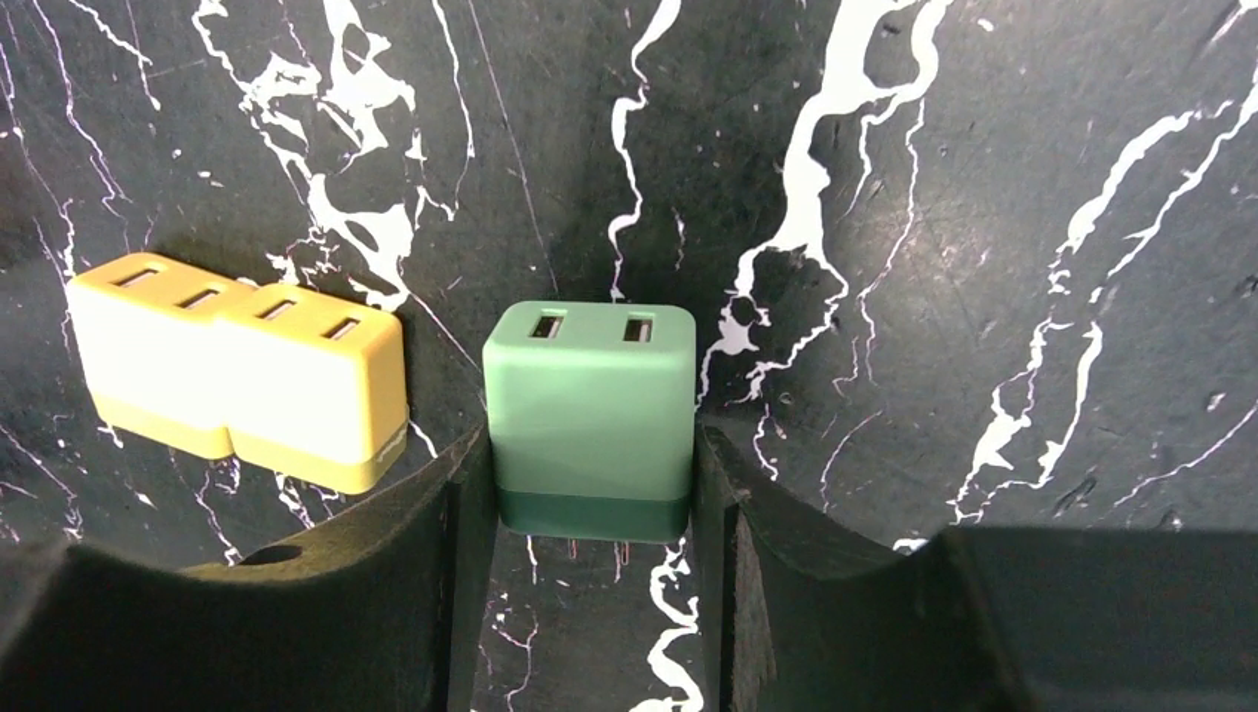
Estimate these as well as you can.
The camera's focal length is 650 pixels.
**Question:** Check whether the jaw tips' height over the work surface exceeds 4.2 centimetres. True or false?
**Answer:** false

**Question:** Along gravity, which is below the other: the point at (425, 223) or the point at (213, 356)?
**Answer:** the point at (425, 223)

